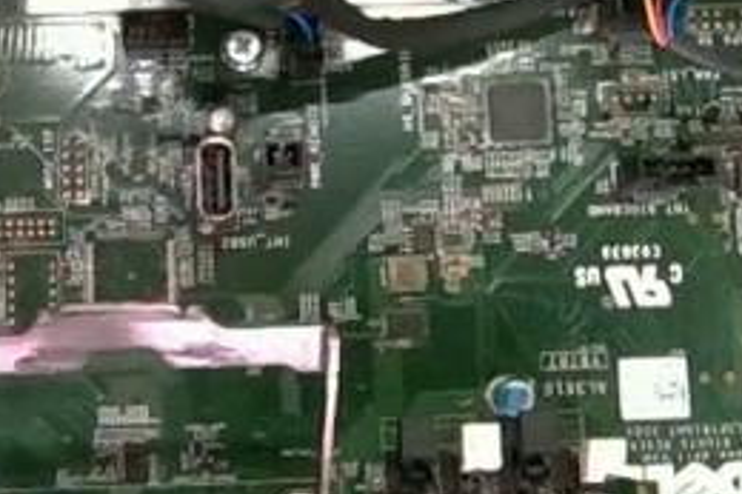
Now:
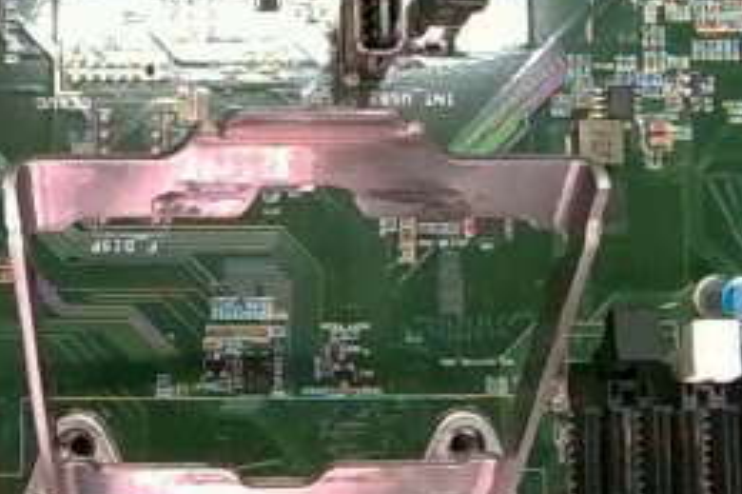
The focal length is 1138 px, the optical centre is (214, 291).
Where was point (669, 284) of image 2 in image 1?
[468, 383]
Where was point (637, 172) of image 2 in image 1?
[438, 295]
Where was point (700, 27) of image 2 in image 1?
[489, 174]
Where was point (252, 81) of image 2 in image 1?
[127, 235]
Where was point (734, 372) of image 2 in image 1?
[497, 464]
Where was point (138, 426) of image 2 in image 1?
out of view
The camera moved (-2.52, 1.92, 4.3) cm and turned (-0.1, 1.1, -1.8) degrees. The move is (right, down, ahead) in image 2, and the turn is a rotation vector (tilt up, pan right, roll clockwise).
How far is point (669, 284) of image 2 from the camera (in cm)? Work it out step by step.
Same point in image 1: (468, 383)
Lens distortion: small
With the camera's turn undone = (468, 383) rotated by (0.1, -1.1, 1.8) degrees = (442, 388)
Shift in x = 442 − 669 = -227 px
Pixels from centre = 442 − 214 = 228 px
Depth = (focal length × move right − pixels from centre × move ahead) / shift = (1138 × (-2.52) − 228 × 4.3) / (-227) = (-2867.76 − 980.4) / (-227) = -3848.16 / (-227) = 17.0 cm
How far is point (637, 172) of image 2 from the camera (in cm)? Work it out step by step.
Same point in image 1: (438, 295)
Lens distortion: small
With the camera's turn undone = (438, 295) rotated by (0.1, -1.1, 1.8) degrees = (415, 300)
Shift in x = 415 − 637 = -222 px
Pixels from centre = 415 − 214 = 201 px
Depth = (focal length × move right − pixels from centre × move ahead) / shift = (1138 × (-2.52) − 201 × 4.3) / (-222) = (-2867.76 − 864.3) / (-222) = -3732.06 / (-222) = 16.8 cm
